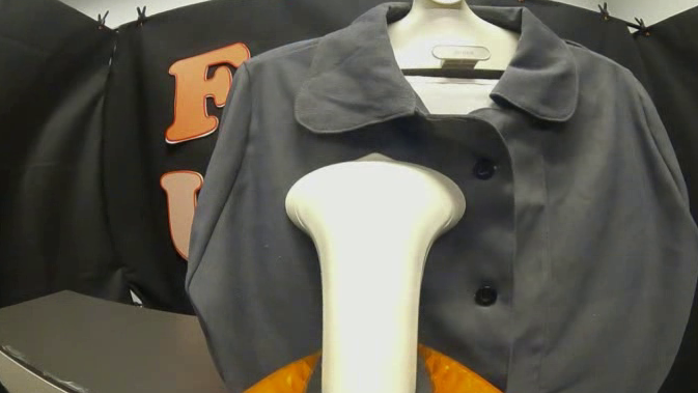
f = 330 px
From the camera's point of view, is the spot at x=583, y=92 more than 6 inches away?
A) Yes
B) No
A
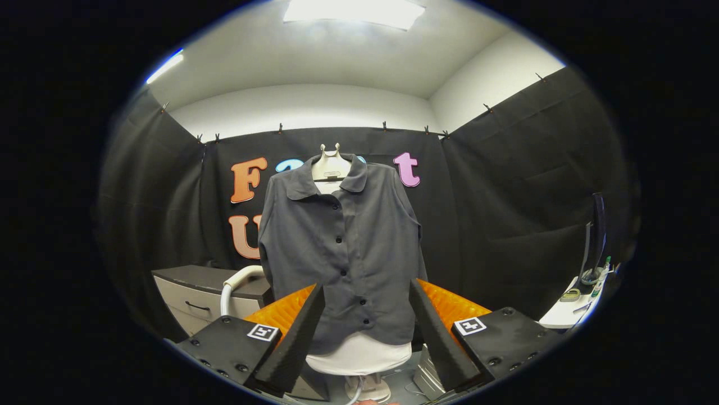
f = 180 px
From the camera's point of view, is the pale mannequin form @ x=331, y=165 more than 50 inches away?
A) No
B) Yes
A
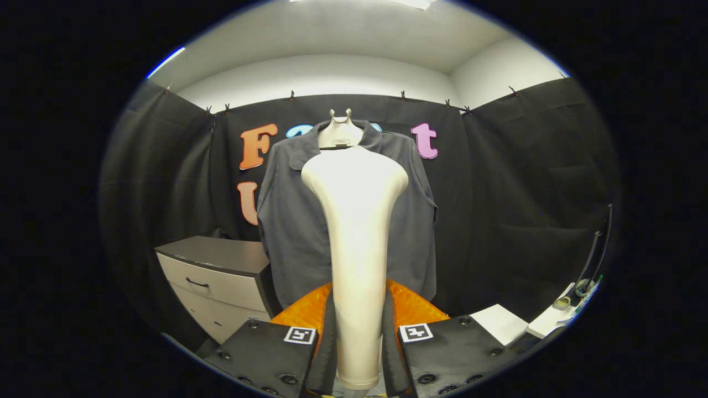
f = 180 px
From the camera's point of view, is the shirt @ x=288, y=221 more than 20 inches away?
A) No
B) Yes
A
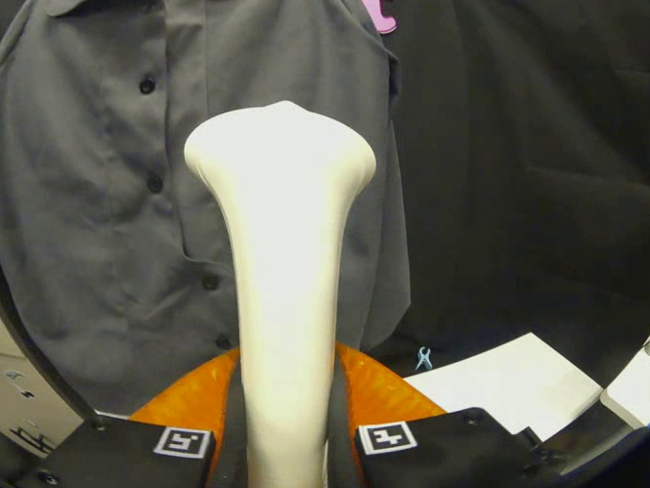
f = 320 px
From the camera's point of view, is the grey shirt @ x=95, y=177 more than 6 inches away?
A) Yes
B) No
A
